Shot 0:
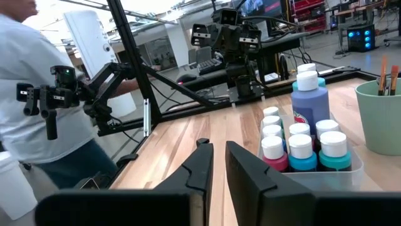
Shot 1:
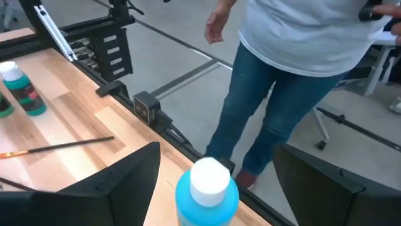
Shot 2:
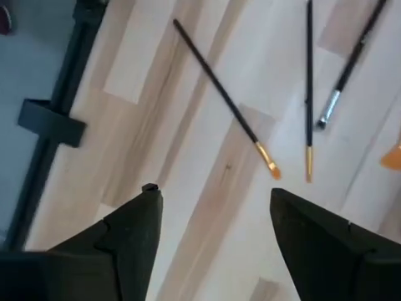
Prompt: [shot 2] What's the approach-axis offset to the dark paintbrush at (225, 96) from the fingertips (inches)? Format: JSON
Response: {"answer_in": 6.0}

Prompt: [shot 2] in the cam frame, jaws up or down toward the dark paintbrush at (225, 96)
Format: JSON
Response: {"answer": "up"}

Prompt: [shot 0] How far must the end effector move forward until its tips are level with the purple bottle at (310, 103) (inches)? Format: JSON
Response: {"answer_in": 7.0}

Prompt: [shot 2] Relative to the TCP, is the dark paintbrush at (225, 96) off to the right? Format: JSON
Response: {"answer": true}

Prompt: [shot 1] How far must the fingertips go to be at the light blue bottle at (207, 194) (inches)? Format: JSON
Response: {"answer_in": 1.6}

